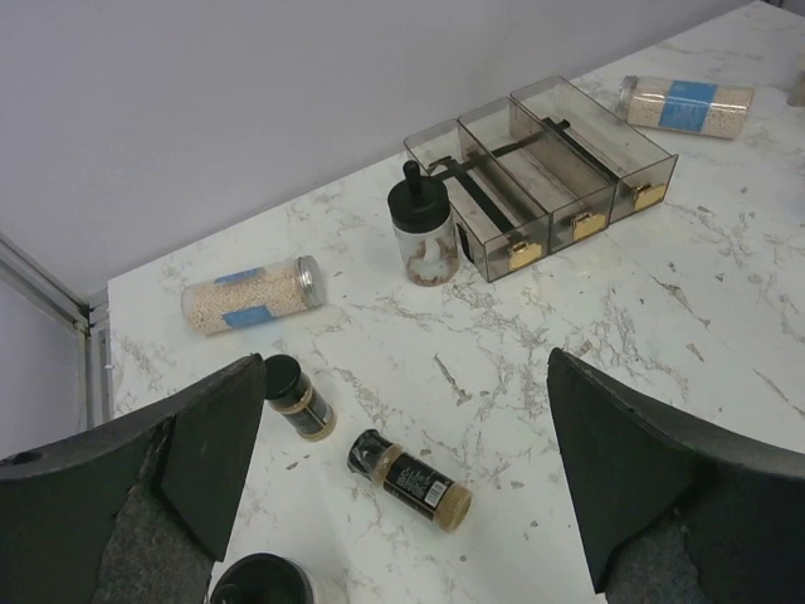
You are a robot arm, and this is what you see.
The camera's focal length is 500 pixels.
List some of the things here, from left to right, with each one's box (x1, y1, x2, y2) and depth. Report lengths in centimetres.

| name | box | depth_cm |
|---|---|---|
| spice jar | [181, 255, 326, 335] | 54.2 |
| spice jar | [264, 355, 336, 442] | 40.1 |
| spice jar | [347, 429, 472, 532] | 38.9 |
| spice jar | [387, 161, 459, 287] | 48.9 |
| clear plastic jar with grains | [395, 219, 459, 286] | 52.6 |
| spice jar | [615, 76, 753, 138] | 60.3 |

